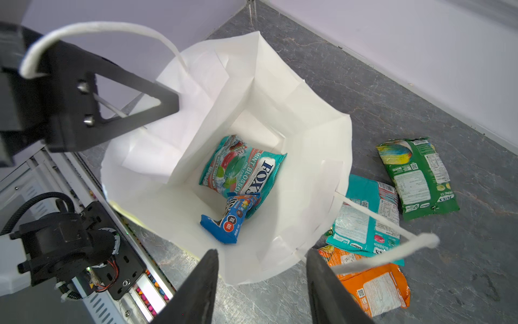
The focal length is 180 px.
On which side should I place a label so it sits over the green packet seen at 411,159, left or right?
right

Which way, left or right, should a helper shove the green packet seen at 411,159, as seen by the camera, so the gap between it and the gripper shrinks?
left

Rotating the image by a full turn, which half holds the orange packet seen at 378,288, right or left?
right

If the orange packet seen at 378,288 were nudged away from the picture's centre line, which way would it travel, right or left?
right

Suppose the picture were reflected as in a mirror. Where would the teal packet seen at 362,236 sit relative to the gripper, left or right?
left

